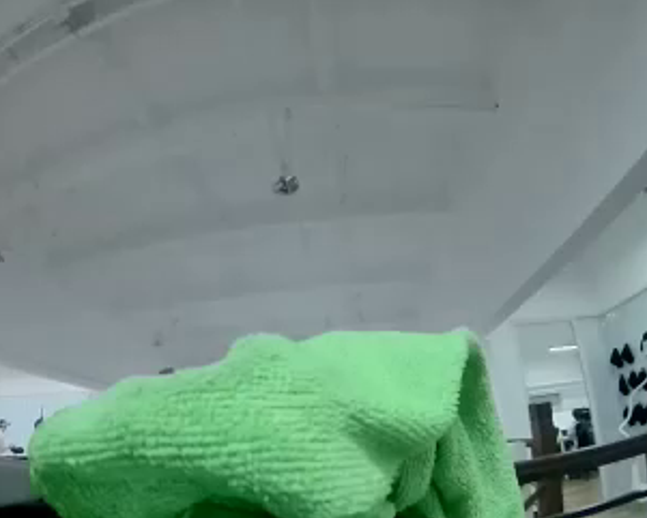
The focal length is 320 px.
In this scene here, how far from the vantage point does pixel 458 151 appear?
305.7cm

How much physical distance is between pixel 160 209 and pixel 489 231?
10.897 feet

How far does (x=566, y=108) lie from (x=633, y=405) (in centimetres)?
362.2

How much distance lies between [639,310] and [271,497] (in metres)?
4.672

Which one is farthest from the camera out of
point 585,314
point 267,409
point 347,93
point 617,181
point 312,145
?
point 585,314

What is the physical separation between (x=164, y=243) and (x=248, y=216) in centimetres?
112.9

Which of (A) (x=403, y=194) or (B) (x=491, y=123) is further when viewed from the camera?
(A) (x=403, y=194)

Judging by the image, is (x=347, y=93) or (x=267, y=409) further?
(x=347, y=93)

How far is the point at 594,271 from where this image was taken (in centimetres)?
349.6

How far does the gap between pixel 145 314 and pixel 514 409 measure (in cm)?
546.3

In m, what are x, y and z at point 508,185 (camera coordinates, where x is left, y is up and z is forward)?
(-1.473, 0.662, 2.486)

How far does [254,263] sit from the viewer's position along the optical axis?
4.353 metres

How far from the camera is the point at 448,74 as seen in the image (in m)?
2.499

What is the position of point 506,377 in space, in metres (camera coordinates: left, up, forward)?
(-2.058, -1.241, 3.128)

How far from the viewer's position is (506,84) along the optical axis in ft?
7.786

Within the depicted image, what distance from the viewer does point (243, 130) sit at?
9.395ft

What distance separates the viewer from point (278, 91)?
103.11 inches

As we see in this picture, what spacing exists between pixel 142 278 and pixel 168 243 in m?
0.838

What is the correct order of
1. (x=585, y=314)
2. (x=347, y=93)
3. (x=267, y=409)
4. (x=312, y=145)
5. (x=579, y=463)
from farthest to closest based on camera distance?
1. (x=585, y=314)
2. (x=312, y=145)
3. (x=347, y=93)
4. (x=579, y=463)
5. (x=267, y=409)

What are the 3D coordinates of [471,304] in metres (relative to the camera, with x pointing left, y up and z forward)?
(-1.604, -0.435, 3.302)

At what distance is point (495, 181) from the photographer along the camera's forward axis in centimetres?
271.3

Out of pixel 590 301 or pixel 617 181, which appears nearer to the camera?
pixel 617 181

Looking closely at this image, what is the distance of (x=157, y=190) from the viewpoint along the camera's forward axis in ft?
10.718
